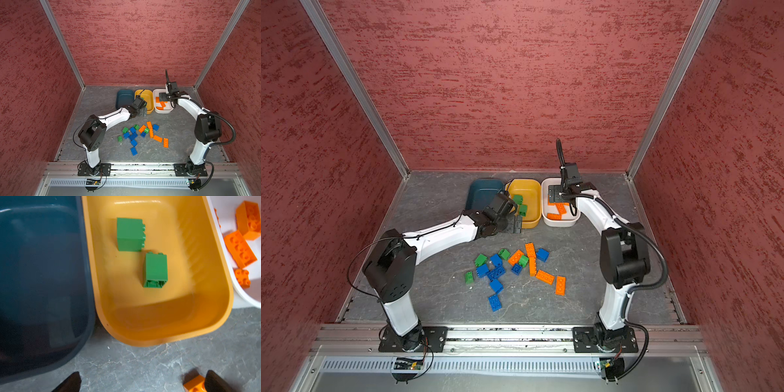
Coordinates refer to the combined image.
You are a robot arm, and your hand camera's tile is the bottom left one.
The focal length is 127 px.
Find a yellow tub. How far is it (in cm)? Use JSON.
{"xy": [217, 292], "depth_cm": 17.1}
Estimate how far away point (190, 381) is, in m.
0.193
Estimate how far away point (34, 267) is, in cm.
19.1
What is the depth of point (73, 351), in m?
0.120
